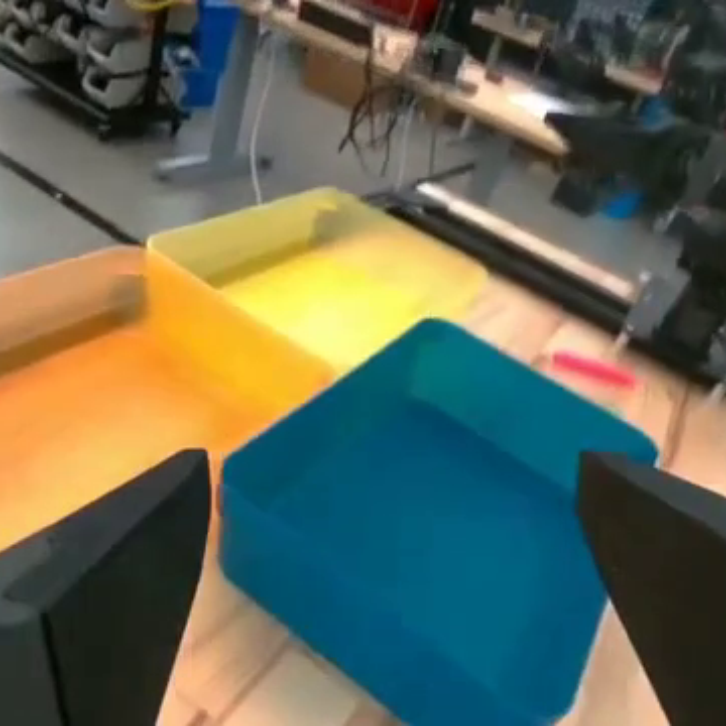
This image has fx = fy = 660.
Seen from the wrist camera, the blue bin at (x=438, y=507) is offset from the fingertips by 5.2 cm right.
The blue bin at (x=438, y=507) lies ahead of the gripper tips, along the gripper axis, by 27.9 cm.
